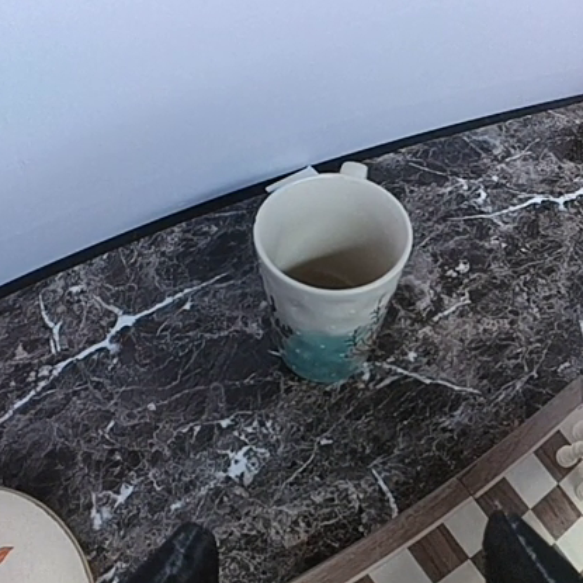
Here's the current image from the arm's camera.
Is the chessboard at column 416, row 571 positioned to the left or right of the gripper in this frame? Right
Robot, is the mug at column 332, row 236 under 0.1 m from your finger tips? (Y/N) N
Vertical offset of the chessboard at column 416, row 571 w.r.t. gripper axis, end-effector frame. Down: 0.183 m
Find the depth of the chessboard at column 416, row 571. 0.266 m
